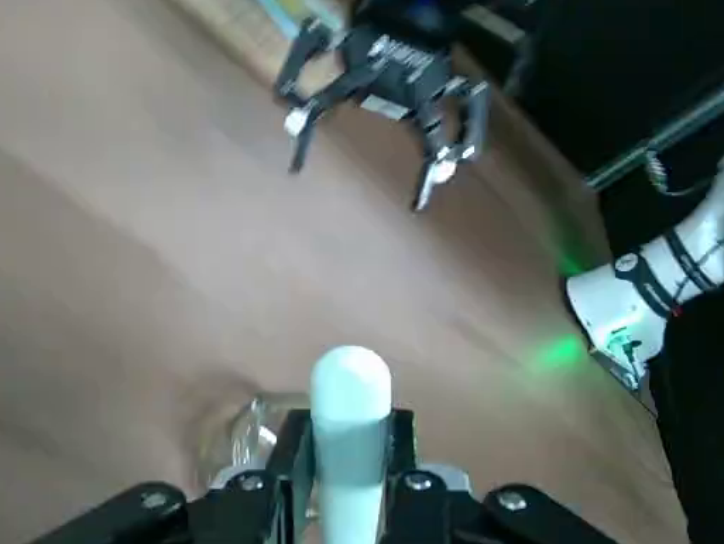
**Estimate the camera's range to point x=254, y=399. A rough figure will do.**
43 centimeters

**Estimate the camera's range to point x=432, y=448. A rough figure will do.**
53 centimeters

**Estimate the camera's range to point x=683, y=344. A rough figure will do.**
102 centimeters

**Estimate the camera's range to point x=652, y=204. A rough figure will do.**
135 centimeters

**Estimate the camera's range to point x=301, y=403. A rough figure will do.**
46 centimeters

**Estimate the camera's range to point x=505, y=386. A rough figure will do.**
68 centimeters

**More than 40 centimeters between the camera and point x=179, y=23? Write 1 for yes and 0 for no.**
1

**what's the real distance point x=254, y=399 to point x=301, y=403
A rough figure will do.**
4 centimeters

